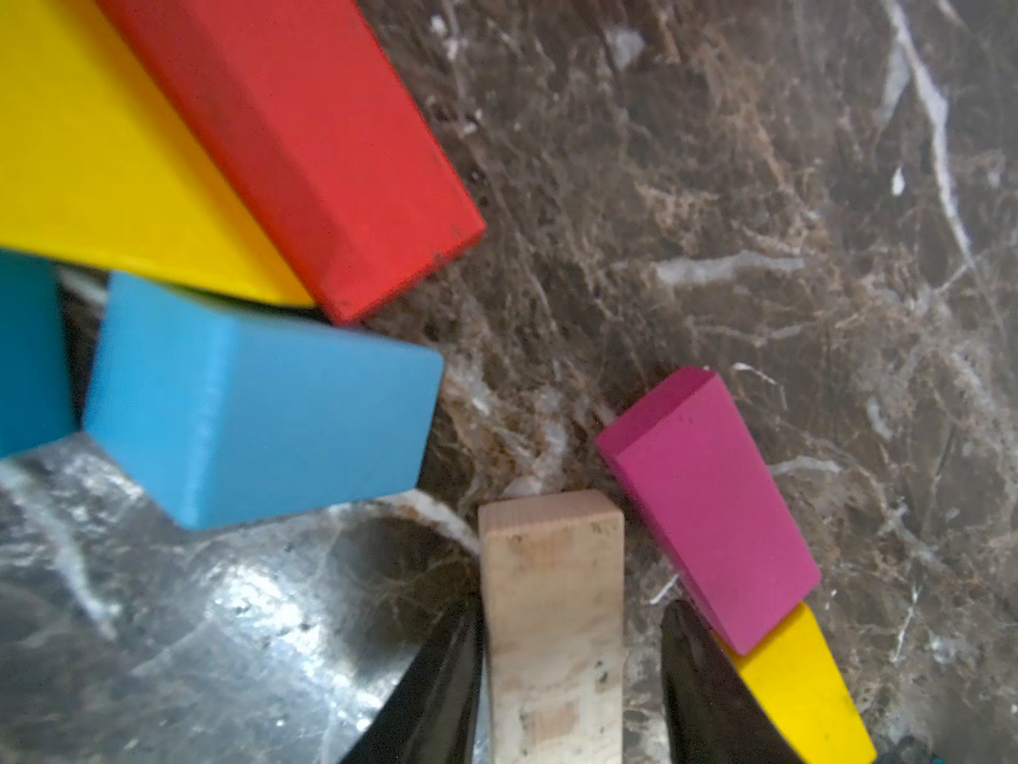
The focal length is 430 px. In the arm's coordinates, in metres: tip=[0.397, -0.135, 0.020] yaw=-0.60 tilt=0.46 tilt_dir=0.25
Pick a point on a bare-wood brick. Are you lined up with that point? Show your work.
Bare-wood brick: at (553, 622)
Where the gripper would land: (567, 623)
Offset right in the image ≈ -0.005 m
Offset up in the image ≈ 0.005 m
Image right, in the arm's axes = (cos(yaw), sin(yaw)) = (cos(-0.60), sin(-0.60)) = (0.825, -0.565)
Image up, in the arm's axes = (-sin(yaw), cos(yaw)) = (0.565, 0.825)
Move = offset right * image right + offset up * image up = -0.005 * (0.825, -0.565) + 0.005 * (0.565, 0.825) = (-0.001, 0.007) m
Target = tip + move = (0.397, -0.135) + (-0.001, 0.007) = (0.396, -0.128) m
Distance to move = sqrt((-0.001)^2 + 0.007^2) = 0.007 m
Lined up (within 0.02 m)? 0.007 < 0.02, so yes
